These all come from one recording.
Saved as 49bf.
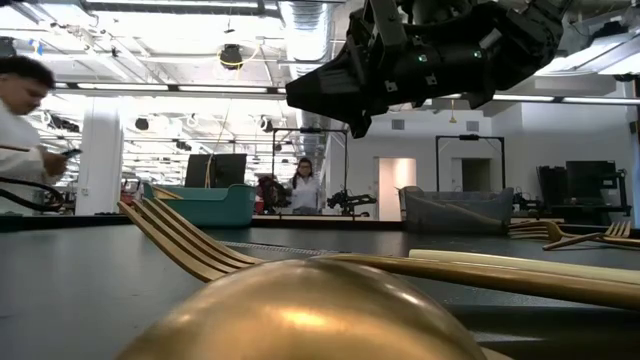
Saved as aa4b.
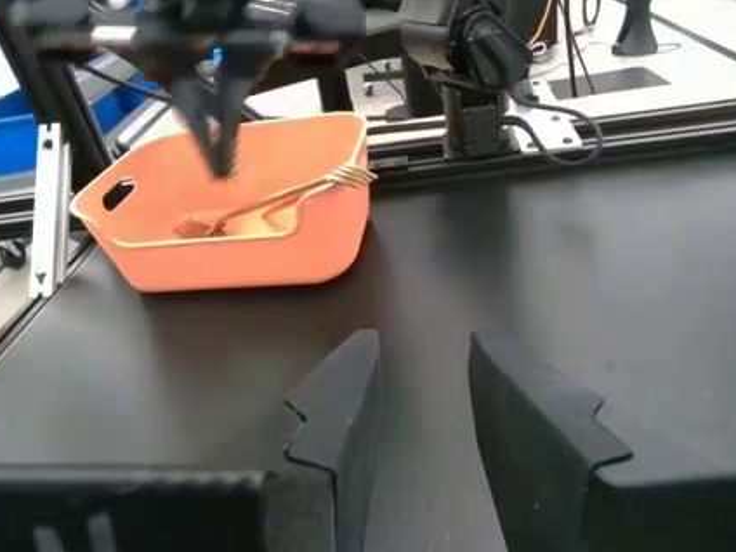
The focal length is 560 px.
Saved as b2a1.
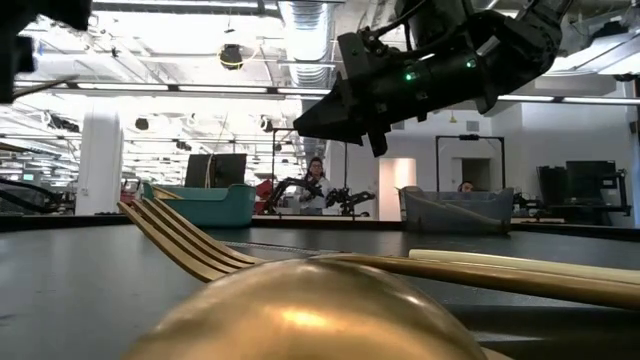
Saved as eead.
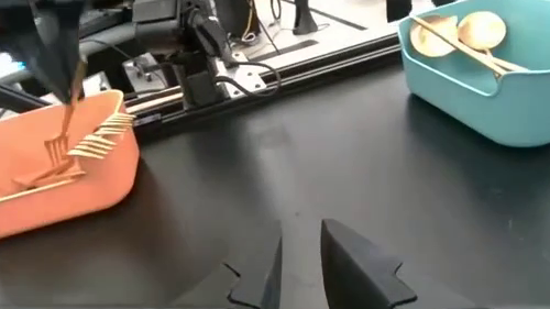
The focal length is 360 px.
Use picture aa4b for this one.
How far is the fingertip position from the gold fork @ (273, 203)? 0.401 m
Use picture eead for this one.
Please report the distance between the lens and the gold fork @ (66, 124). 0.427 m
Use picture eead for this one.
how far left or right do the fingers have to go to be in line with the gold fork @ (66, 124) left 0.255 m
